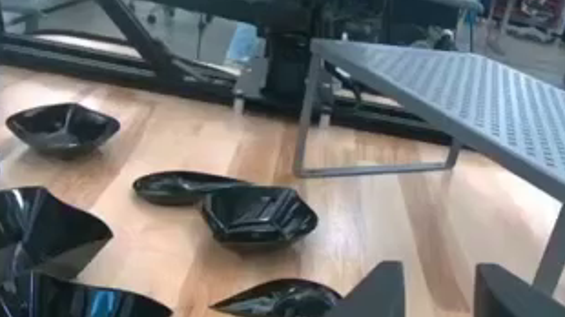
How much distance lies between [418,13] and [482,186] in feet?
2.54

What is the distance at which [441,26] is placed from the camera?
133.1 centimetres

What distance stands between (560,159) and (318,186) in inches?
10.73

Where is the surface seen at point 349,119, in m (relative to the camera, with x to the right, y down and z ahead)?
(0.089, -0.051, 0.781)

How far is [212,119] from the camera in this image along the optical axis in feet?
2.31

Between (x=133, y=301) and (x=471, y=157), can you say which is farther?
(x=471, y=157)

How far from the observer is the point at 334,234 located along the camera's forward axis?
49.6 cm

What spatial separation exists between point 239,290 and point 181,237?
0.247 ft

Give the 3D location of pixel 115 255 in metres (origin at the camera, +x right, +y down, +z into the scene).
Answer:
(-0.111, 0.067, 0.422)

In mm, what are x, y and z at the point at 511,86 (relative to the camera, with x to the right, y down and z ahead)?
(212, -68, 526)

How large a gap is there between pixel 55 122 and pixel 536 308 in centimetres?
55.4

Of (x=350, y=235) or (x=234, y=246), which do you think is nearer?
(x=234, y=246)

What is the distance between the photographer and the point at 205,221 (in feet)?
1.50

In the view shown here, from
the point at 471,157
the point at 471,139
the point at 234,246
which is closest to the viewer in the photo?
the point at 471,139

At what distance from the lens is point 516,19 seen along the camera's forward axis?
450.7cm

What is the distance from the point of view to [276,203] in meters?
0.48

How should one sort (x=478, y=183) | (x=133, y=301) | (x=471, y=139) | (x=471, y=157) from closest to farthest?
(x=133, y=301) → (x=471, y=139) → (x=478, y=183) → (x=471, y=157)

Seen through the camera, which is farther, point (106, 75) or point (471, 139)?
point (106, 75)

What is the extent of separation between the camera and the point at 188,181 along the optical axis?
52.6 centimetres

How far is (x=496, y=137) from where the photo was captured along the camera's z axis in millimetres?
366

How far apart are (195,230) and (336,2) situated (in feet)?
0.86

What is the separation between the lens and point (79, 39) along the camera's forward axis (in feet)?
2.92

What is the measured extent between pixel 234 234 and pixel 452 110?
182mm
